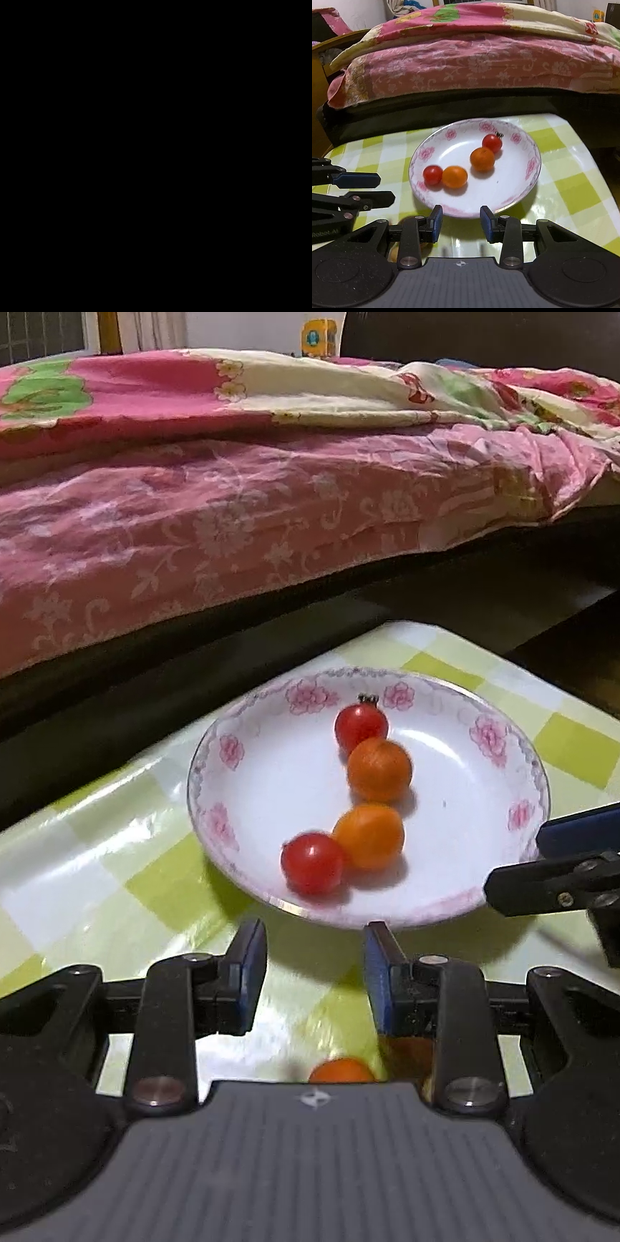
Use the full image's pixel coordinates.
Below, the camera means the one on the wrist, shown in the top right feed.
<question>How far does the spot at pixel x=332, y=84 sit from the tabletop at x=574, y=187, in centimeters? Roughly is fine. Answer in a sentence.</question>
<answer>As the crow flies, the tabletop at x=574, y=187 to the spot at pixel x=332, y=84 is 55 centimeters.</answer>
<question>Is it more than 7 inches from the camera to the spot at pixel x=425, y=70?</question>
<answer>Yes</answer>
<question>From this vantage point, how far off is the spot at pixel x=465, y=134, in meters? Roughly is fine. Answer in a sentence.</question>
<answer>Measured from the camera, the spot at pixel x=465, y=134 is 0.31 meters away.</answer>
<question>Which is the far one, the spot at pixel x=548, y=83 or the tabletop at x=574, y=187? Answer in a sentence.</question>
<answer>Between the spot at pixel x=548, y=83 and the tabletop at x=574, y=187, the greater distance from the camera belongs to the spot at pixel x=548, y=83.</answer>
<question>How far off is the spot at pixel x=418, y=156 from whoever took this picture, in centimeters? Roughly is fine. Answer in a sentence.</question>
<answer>Along the camera's viewing axis, the spot at pixel x=418, y=156 is 26 centimeters out.</answer>
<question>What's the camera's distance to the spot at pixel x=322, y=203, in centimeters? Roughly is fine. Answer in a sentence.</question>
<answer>Seen from the camera, the spot at pixel x=322, y=203 lies at a depth of 10 centimeters.</answer>
